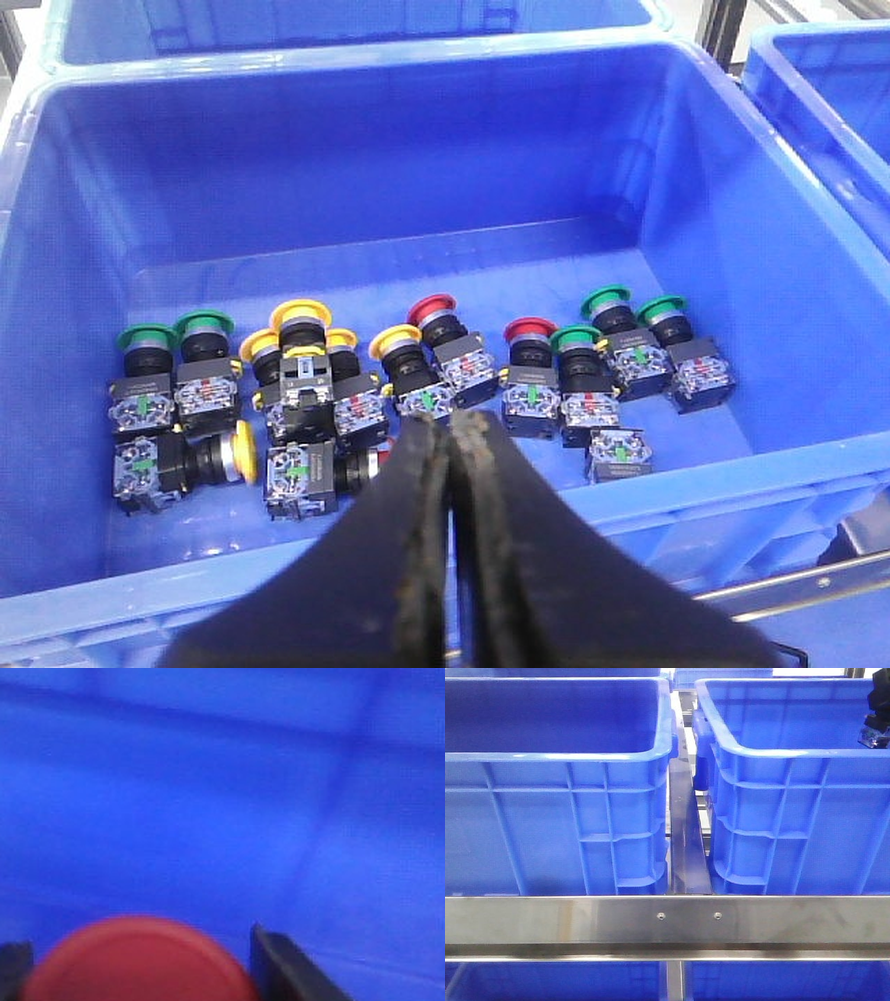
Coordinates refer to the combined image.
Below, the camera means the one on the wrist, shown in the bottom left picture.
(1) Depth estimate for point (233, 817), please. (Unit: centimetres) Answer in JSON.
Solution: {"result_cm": 22.6}
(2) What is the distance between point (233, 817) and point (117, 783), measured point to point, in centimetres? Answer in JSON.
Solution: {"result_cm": 3.8}
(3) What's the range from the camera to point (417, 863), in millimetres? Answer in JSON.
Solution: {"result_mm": 232}
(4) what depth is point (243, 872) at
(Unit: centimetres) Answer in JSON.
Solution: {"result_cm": 25.0}
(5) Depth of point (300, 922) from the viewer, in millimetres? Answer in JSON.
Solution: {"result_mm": 272}
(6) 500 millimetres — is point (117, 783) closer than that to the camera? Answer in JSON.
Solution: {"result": true}
